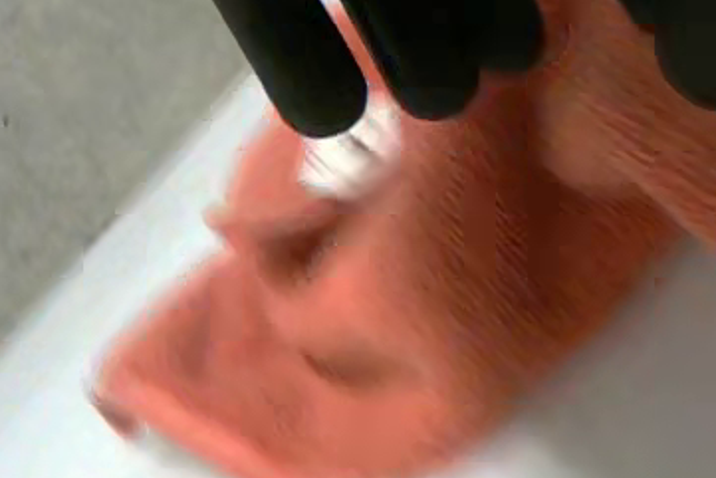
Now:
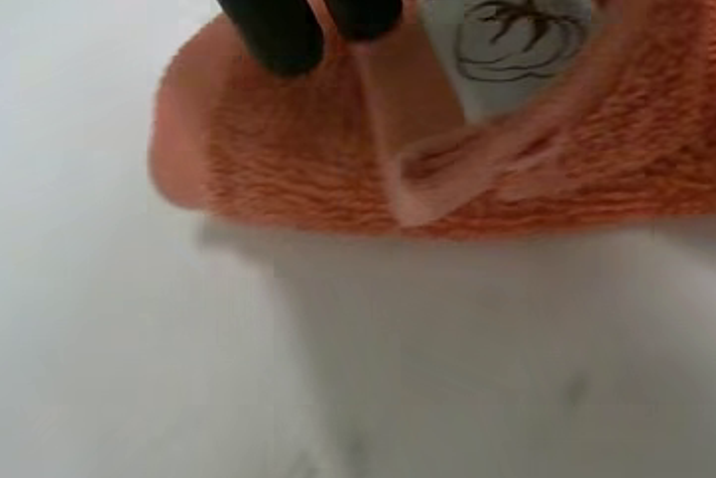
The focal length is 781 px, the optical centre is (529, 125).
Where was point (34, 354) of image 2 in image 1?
out of view
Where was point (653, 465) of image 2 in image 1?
out of view
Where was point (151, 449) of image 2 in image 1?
out of view
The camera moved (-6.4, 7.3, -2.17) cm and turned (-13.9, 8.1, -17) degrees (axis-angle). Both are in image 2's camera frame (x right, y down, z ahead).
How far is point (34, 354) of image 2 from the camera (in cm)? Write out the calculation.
Match in image 1: out of view, so can't triangulate
Depth ≈ 23.4 cm
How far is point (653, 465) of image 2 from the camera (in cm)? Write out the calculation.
Match in image 1: out of view, so can't triangulate
Depth ≈ 17.2 cm
